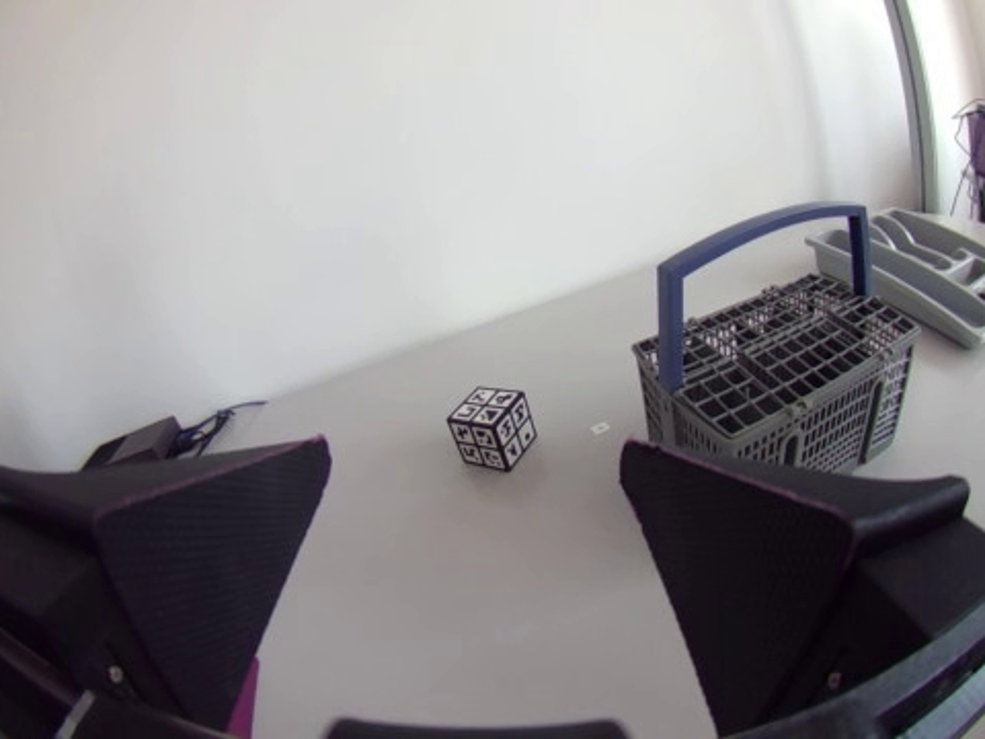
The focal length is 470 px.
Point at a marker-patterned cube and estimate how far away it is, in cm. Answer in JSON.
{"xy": [491, 428], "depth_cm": 43.7}
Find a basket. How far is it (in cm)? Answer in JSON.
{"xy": [774, 389], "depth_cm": 25.6}
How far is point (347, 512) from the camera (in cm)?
46.9
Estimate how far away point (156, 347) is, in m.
0.741
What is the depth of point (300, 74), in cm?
62.8
